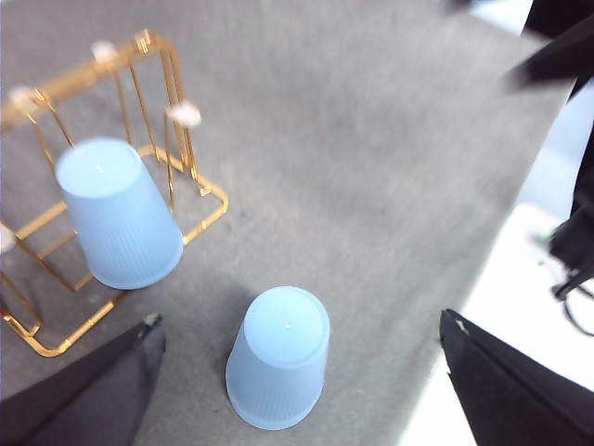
Estimate the straight-line distance from the gripper tips to the white floor strip @ (548, 280). Tell me briefly.
Straight-line range from the fingertips to the white floor strip @ (548, 280): 44.5 centimetres.
